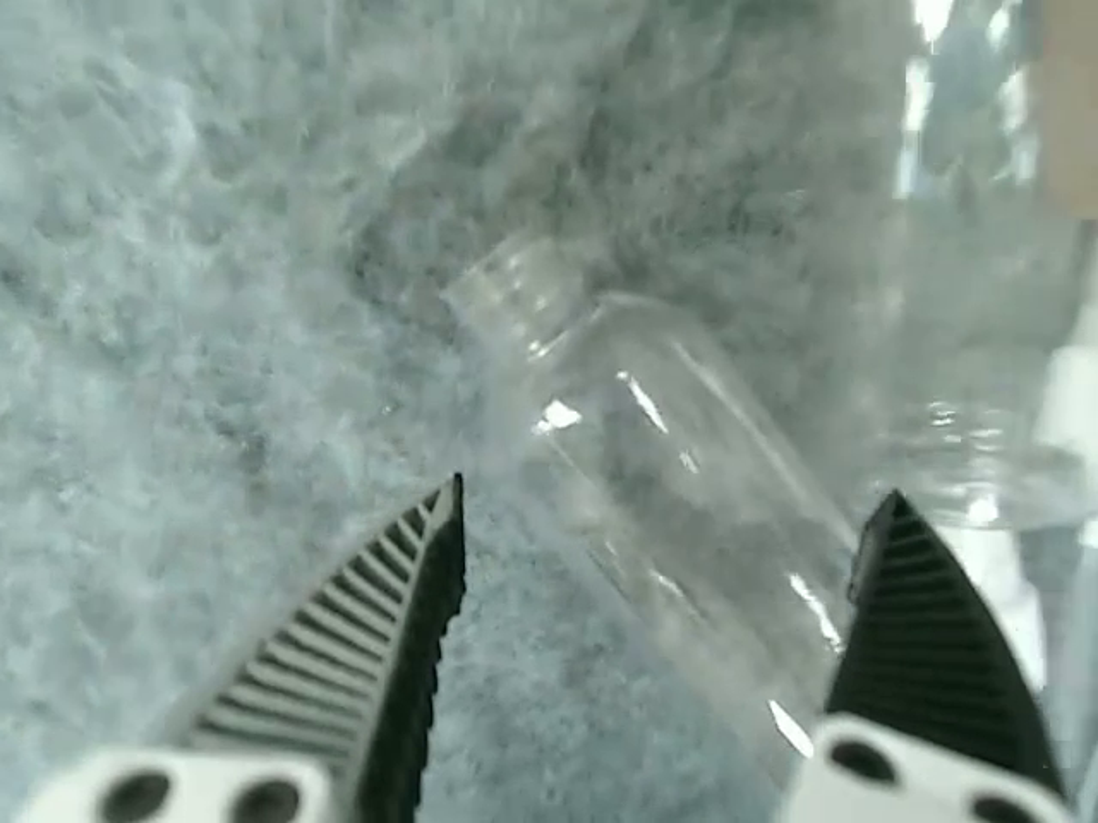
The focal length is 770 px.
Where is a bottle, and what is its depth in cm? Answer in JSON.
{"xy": [627, 424], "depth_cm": 14.2}
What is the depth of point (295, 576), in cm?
14.9
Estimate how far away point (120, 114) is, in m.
0.131
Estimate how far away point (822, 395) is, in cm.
14.0
